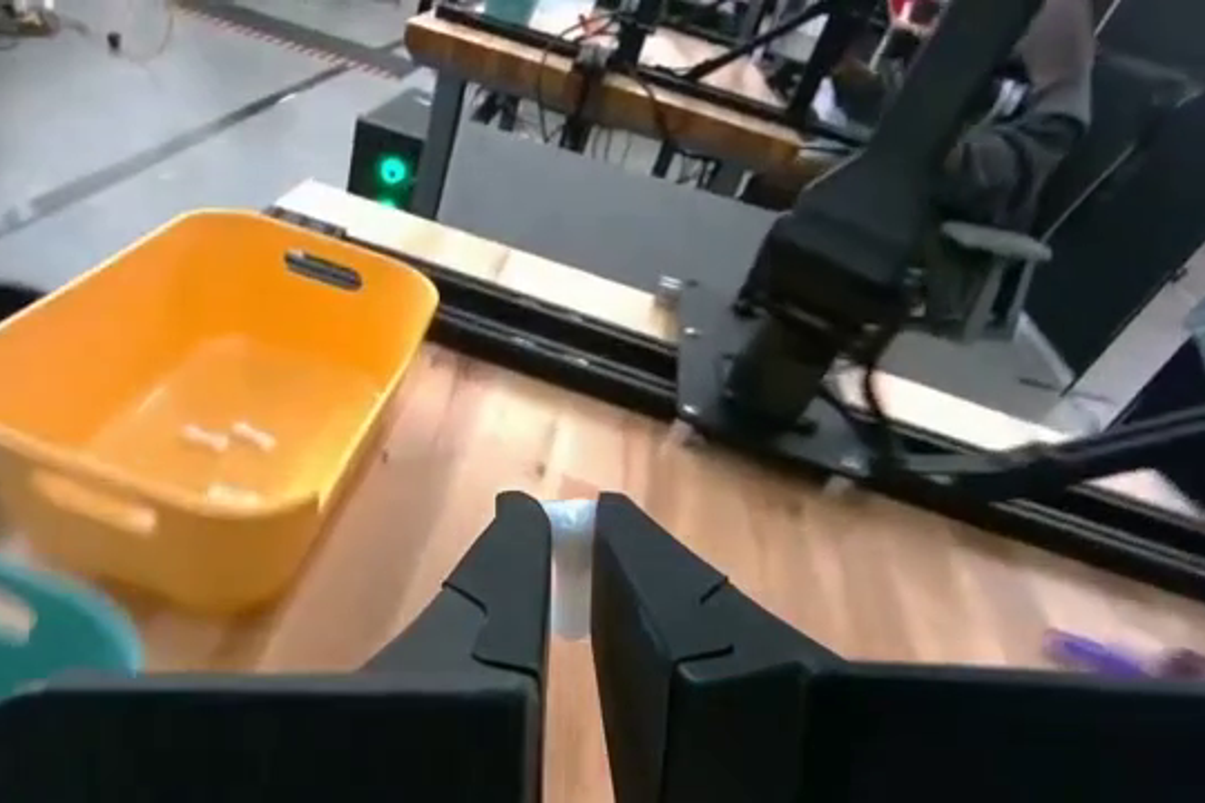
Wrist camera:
How broad is the orange tray @ 184,400? Measure in millimetres. Answer: 146 mm.
depth from camera for the orange tray @ 184,400
Measure in millimetres. Answer: 376 mm.
